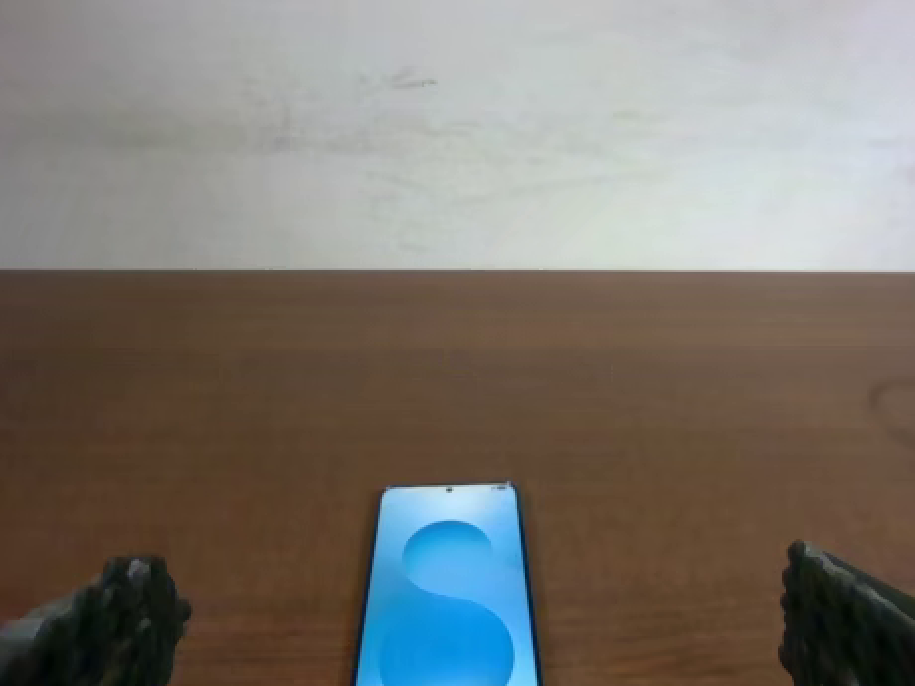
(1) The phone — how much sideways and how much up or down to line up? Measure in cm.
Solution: 1.5 centimeters left / 15.1 centimeters down
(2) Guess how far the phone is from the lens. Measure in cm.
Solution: 26.6 centimeters
